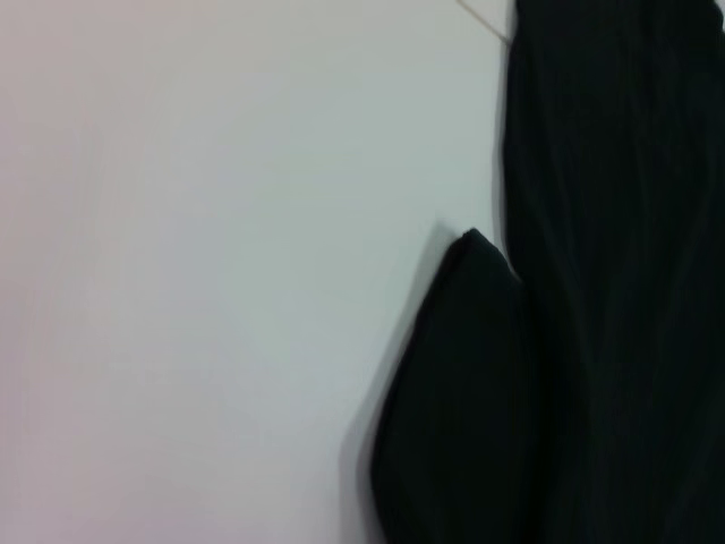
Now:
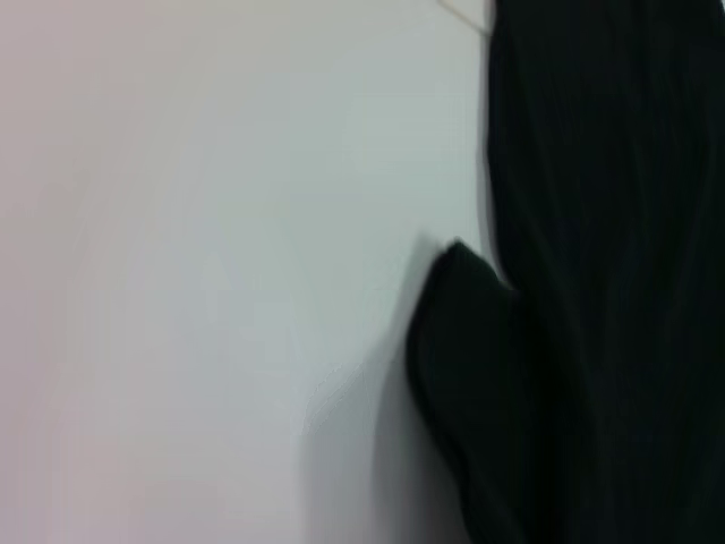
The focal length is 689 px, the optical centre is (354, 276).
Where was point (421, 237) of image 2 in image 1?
[437, 225]
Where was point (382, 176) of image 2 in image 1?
[403, 163]
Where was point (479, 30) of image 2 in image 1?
[501, 36]
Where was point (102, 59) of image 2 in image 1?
[149, 22]
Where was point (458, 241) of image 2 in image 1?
[473, 228]
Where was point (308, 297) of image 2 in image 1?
[330, 270]
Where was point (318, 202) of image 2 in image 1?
[344, 181]
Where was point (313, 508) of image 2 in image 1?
[325, 468]
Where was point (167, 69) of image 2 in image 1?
[209, 39]
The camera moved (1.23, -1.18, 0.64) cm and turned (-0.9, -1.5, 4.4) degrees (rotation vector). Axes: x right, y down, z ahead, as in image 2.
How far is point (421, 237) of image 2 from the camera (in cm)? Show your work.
Same point in image 1: (437, 225)
Lens distortion: small
With the camera's turn undone = (437, 225) rotated by (0.9, 1.5, -4.4) degrees = (451, 207)
Parallax in x = 451 - 421 = 30 px
Pixels from centre = 451 - 354 = 97 px
Depth = (focal length * move right - pixels from centre * move ahead) / parallax = (689 * 1.23 - 97 * 0.64) / 30 = (847.47 - 62.08) / 30 = 785.39 / 30 = 26.2 cm
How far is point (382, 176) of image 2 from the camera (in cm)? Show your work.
Same point in image 1: (403, 163)
Lens distortion: small
With the camera's turn undone = (403, 163) rotated by (0.9, 1.5, -4.4) degrees = (412, 147)
Parallax in x = 412 - 382 = 30 px
Pixels from centre = 412 - 354 = 58 px
Depth = (focal length * move right - pixels from centre * move ahead) / parallax = (689 * 1.23 - 58 * 0.64) / 30 = (847.47 - 37.12) / 30 = 810.35 / 30 = 27.0 cm
